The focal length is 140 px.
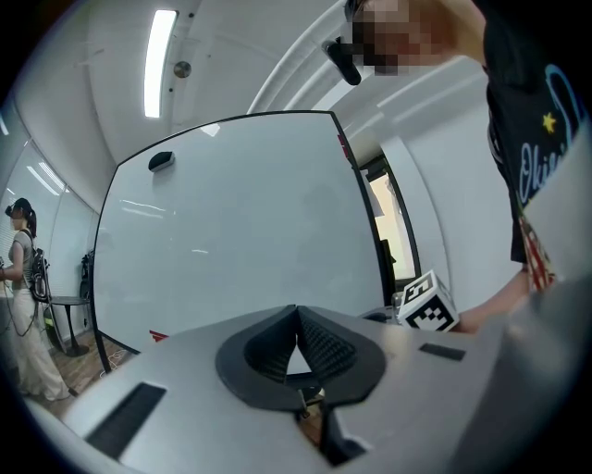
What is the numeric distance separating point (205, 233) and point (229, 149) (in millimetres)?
303

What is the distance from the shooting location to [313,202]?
37.5 centimetres

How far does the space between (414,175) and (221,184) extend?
0.741 m

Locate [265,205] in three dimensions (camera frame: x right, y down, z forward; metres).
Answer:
(-0.083, -0.083, 0.370)

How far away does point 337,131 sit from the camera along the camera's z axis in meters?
0.447

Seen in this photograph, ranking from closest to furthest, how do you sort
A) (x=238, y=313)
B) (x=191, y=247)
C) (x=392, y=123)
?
1. (x=238, y=313)
2. (x=191, y=247)
3. (x=392, y=123)

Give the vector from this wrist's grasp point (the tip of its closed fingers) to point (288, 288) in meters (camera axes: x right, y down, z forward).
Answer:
(-0.026, 0.073, 0.216)

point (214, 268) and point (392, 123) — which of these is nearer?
point (214, 268)

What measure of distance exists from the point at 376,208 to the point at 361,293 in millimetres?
253

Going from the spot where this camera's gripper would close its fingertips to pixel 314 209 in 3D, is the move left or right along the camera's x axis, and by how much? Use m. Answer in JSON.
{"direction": "right", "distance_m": 0.044}

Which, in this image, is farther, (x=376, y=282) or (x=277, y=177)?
(x=277, y=177)

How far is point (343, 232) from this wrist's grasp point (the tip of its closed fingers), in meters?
0.283

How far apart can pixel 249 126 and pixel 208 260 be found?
0.503 meters

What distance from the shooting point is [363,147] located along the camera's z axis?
767 millimetres

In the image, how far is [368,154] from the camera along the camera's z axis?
2.685 ft

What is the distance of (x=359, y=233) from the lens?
0.358 metres

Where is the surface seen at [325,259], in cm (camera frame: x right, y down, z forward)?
(7.4, 5.8, 34.3)

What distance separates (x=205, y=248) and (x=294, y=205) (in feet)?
0.879

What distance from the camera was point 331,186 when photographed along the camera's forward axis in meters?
0.388

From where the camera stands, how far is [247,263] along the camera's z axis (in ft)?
1.102

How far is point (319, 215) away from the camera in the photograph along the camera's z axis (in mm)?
368

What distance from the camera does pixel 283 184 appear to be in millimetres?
385

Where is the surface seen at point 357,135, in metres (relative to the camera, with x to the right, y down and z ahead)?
(0.365, -0.598, 0.681)

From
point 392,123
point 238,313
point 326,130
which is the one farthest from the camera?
point 392,123

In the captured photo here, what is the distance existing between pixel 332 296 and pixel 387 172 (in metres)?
0.926

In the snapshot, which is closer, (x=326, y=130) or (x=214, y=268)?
(x=214, y=268)

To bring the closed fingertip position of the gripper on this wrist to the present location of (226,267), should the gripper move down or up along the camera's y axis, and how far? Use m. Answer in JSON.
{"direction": "down", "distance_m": 0.025}
